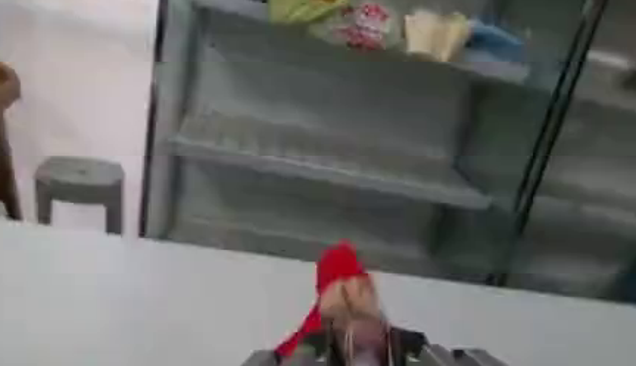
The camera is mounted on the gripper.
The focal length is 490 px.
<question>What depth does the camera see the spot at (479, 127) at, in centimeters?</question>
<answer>158.2</answer>
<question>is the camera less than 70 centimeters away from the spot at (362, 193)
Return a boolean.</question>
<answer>False</answer>
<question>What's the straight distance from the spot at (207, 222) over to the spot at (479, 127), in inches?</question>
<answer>37.6</answer>
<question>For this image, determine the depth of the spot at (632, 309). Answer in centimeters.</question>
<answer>68.0</answer>
